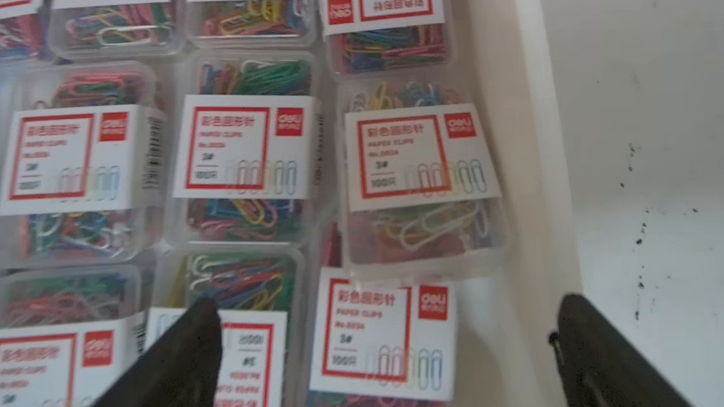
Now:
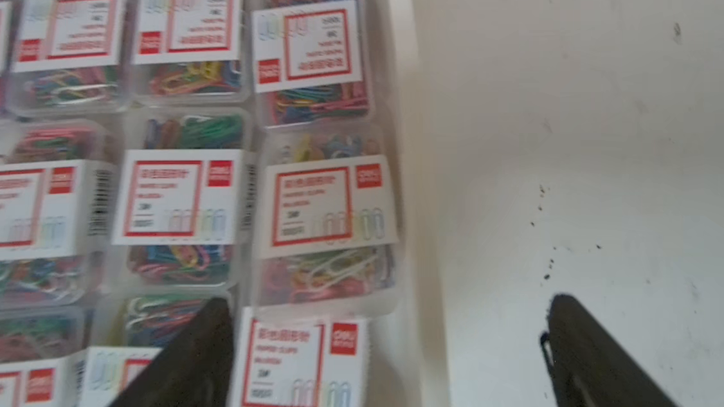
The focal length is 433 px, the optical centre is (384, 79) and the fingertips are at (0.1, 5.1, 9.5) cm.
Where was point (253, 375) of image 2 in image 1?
[334, 341]
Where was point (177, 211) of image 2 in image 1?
[243, 162]
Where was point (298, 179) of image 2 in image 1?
[382, 127]
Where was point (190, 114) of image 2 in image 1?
[250, 58]
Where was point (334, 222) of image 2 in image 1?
[429, 173]
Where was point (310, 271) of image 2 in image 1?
[401, 227]
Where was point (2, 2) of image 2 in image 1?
out of view
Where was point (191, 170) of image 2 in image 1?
[257, 118]
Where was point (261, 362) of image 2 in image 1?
[342, 326]
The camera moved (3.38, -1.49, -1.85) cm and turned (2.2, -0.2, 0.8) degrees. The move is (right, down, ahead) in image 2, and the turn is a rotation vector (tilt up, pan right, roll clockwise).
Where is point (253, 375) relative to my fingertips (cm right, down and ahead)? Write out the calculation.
In image 1: (334, 341)
Lens distortion: small
Without the rotation = (334, 341) rotated by (-2.2, 0.2, -0.8) degrees = (338, 365)
Shift in x = 338 - 253 = 85 px
Pixels from centre = 338 - 384 = -46 px
Depth = (focal length · move right - pixels from centre · move ahead) / shift = (433 · 3.38 - (-46) · (-1.85)) / 85 = (1463.54 - 85.1) / 85 = 1378.44 / 85 = 16.2 cm
Right of the camera ≈ -4.9 cm
Down from the camera ≈ 10.4 cm
Offset = (right, down, depth) - fingertips = (-4.9, 10.4, 16.2) - (0.1, 5.1, 9.5) = (-5.0, 5.3, 6.7) cm
Between the fingers? no
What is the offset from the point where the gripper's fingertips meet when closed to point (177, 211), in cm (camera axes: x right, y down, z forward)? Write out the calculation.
In image 1: (243, 162)
Lens distortion: small
Without the rotation = (243, 162) rotated by (-2.2, 0.2, -0.8) degrees = (245, 181)
Shift in x = 245 - 177 = 68 px
Pixels from centre = 245 - 384 = -139 px
Depth = (focal length · move right - pixels from centre · move ahead) / shift = (433 · 3.38 - (-139) · (-1.85)) / 68 = (1463.54 - 257.15) / 68 = 1206.39 / 68 = 17.7 cm
Right of the camera ≈ -8.5 cm
Down from the camera ≈ 5.0 cm
Offset = (right, down, depth) - fingertips = (-8.5, 5.0, 17.7) - (0.1, 5.1, 9.5) = (-8.6, -0.1, 8.2) cm
Between the fingers? no
